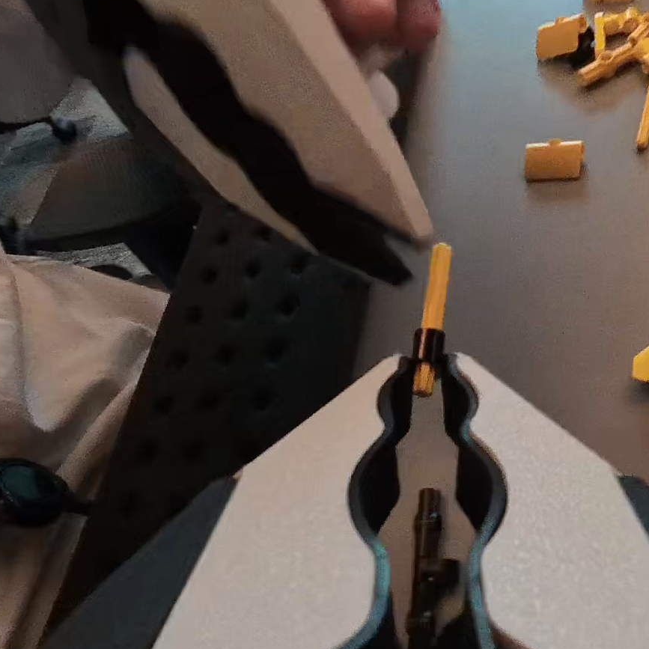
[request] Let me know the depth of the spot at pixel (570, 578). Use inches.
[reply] 2.7 in.
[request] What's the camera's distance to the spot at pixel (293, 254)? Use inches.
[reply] 10.8 in.
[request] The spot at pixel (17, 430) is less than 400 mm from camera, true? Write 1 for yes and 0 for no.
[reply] 1
